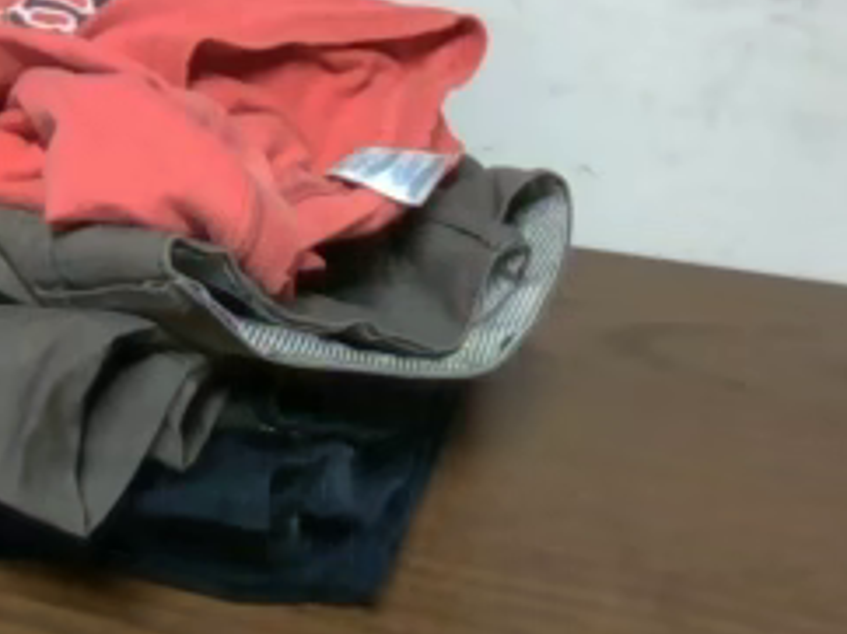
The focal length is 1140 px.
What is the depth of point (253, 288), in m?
0.289
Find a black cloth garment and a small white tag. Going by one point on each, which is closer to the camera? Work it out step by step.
Black cloth garment: pixel (271, 527), depth ≈ 32.7 cm
Small white tag: pixel (397, 169), depth ≈ 38.0 cm
Depths: 32.7 < 38.0
Answer: black cloth garment
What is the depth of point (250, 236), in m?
0.287
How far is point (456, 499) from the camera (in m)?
0.409
